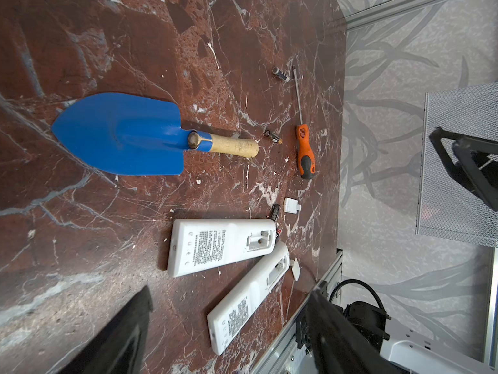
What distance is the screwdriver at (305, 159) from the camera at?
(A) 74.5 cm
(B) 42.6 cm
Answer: (B) 42.6 cm
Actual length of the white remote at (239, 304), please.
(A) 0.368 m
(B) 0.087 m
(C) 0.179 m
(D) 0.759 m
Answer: (C) 0.179 m
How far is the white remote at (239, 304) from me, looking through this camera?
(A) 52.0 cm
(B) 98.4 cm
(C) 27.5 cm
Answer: (C) 27.5 cm
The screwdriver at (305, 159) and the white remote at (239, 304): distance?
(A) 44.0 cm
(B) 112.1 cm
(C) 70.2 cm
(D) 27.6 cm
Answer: (D) 27.6 cm
